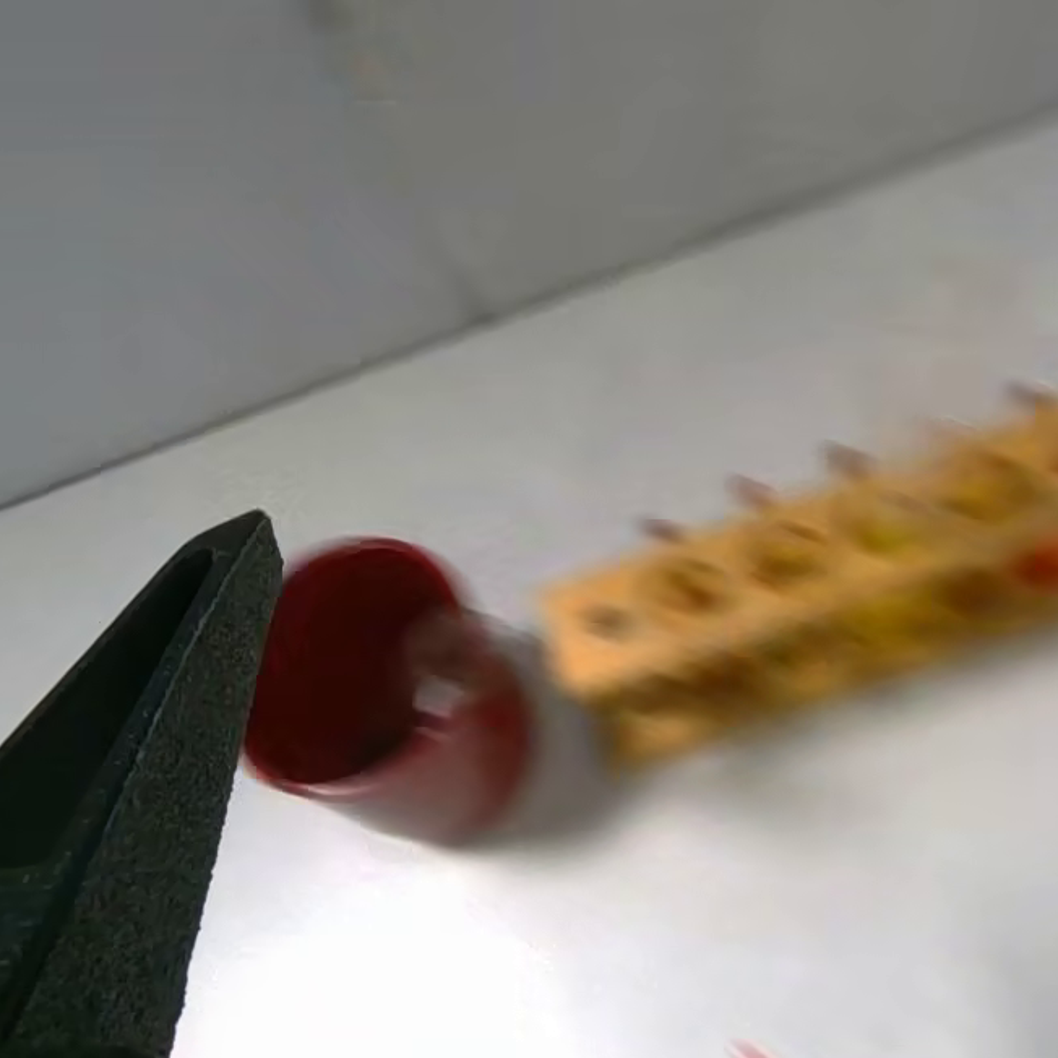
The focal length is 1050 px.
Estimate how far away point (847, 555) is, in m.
0.288
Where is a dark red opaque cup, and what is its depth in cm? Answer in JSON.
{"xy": [435, 765], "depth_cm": 30.8}
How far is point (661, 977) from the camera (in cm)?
33.8
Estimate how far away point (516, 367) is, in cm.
46.2
